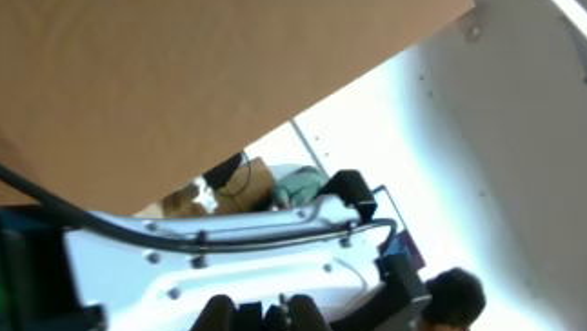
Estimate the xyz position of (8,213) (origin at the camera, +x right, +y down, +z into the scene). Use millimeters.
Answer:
(-119, 20, 240)

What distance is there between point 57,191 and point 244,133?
13.04 inches

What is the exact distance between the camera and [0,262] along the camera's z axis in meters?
0.226

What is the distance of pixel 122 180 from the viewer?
3.268 feet

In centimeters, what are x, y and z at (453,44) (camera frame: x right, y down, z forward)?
(105.5, -80.8, 393.6)

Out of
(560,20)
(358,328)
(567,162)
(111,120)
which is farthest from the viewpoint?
(567,162)

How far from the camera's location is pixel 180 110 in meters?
0.965

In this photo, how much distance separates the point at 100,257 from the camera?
9.98 inches

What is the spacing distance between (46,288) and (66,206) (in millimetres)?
36

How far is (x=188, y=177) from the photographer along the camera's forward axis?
101.5 centimetres

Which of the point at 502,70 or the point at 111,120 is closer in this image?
the point at 111,120

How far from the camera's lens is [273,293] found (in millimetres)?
305

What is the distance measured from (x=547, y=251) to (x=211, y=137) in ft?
13.862

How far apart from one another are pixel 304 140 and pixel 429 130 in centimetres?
88.3

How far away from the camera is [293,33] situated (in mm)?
950

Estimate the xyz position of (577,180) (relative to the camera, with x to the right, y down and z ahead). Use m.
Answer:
(2.049, 0.103, 4.417)

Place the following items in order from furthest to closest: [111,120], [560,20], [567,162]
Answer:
[567,162] → [560,20] → [111,120]

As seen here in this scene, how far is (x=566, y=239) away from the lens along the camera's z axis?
4.591 m

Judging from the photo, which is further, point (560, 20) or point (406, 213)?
point (406, 213)

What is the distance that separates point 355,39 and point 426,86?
3.197 m

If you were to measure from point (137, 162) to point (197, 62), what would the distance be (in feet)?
0.655

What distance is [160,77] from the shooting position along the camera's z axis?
93.9cm

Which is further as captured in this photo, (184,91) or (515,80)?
(515,80)
